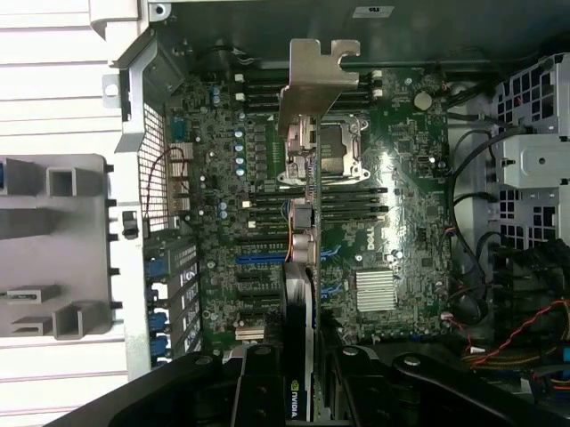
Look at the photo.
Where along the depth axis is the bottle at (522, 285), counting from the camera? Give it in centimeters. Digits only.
No bottle in this image
Answer this for the image: the spot at pixel (328, 297) closer to the camera than the gpu at (298, 302)? True or false?
False
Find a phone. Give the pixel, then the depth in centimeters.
Not visible
What's the distance from my viewpoint to the spot at pixel (56, 46)? Give it in centimeters. Digits only.
39
Where in the image can you see the motherboard?
(410, 177)
